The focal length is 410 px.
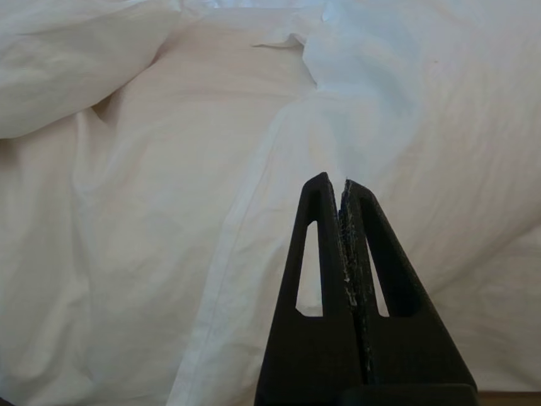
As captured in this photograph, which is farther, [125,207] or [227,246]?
[125,207]

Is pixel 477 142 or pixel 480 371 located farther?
pixel 480 371

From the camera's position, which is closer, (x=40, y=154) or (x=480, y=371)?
(x=40, y=154)

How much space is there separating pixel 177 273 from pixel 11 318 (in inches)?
5.14

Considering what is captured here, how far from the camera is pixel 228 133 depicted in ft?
1.088

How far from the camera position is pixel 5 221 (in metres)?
0.321

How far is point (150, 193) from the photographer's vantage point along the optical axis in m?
0.310

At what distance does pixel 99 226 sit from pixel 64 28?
0.493 feet

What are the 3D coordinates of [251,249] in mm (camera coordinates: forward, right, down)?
(277, -12, 31)

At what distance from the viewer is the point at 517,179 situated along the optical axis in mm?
273

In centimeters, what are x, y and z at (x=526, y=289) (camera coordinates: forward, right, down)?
(33.7, 22.6, 7.6)

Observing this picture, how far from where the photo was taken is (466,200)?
0.883 ft

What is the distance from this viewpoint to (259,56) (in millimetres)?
435

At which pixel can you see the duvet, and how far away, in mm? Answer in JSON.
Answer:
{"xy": [157, 171], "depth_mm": 318}

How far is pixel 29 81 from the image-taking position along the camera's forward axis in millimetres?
311

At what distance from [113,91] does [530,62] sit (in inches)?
14.04

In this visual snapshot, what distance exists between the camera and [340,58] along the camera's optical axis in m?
0.371
